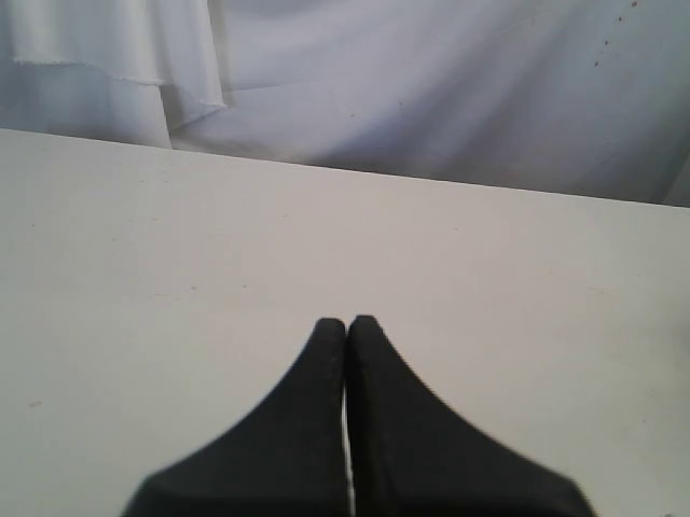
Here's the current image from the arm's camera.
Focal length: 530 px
The camera sees the spot at pixel <592, 416> at a depth of 0.37 m.
The distance between the lens and the table located at <163, 236> is 0.53 m.
Comparing the spot at pixel <634, 157> and the spot at pixel <32, 451>, the smaller distance from the camera belongs to the spot at pixel <32, 451>.
Of the spot at pixel <443, 289> and the spot at pixel <525, 140>, the one with the larger depth is the spot at pixel <525, 140>.
From the lens, the spot at pixel <425, 268> is about 0.51 m away.
The spot at pixel <32, 451> and the table located at <163, 236> sit about 0.25 m from each other.
